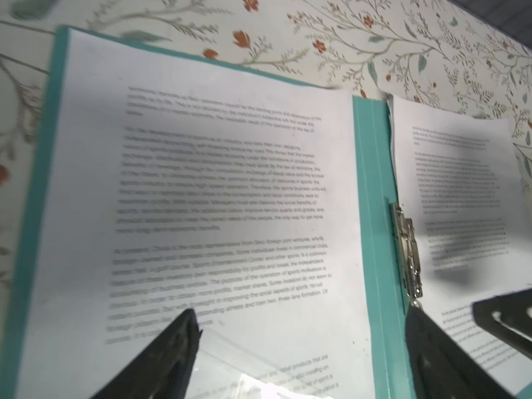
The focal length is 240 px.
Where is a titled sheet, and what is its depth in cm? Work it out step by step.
Location: (200, 207)
Edge pixels: (43, 213), (361, 261)
Apparent span = √((361 - 43)² + (261 - 213)²) = 322 px
Physical span ≈ 21.3 cm
Distance = focal length × physical span / apparent span = 240 × 21.3 / 322 = 15.9 cm
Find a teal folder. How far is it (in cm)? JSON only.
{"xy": [390, 366], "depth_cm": 20.2}
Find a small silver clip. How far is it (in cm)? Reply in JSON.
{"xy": [405, 240], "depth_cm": 23.3}
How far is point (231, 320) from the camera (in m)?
0.159
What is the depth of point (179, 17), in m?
0.189
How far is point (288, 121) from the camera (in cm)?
20.9
